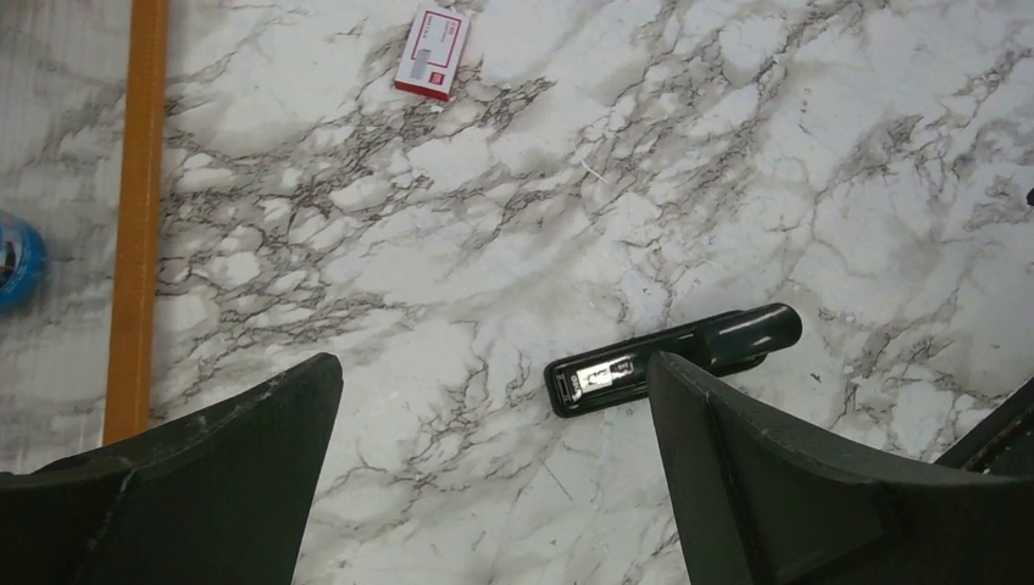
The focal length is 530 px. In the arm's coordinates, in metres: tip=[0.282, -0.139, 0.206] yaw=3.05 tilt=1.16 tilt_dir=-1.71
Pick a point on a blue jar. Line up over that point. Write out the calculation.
Blue jar: pixel (23, 255)
Where the gripper would land: (475, 414)
Error right in the picture ≈ -0.256 m
Error up in the picture ≈ 0.083 m
Picture right, in the arm's axes = (cos(yaw), sin(yaw)) = (cos(3.05), sin(3.05)) = (-0.996, 0.091)
Picture up, in the arm's axes = (-sin(yaw), cos(yaw)) = (-0.091, -0.996)
Move = error right × picture right + error up × picture up = -0.256 × (-0.996, 0.091) + 0.083 × (-0.091, -0.996) = (0.247, -0.106) m
Target = tip + move = (0.282, -0.139) + (0.247, -0.106) = (0.529, -0.245) m
Length of the move = √(0.247² + (-0.106)²) = 0.269 m
Lined up already (within 0.02 m)? 0.269 ≥ 0.02, so no
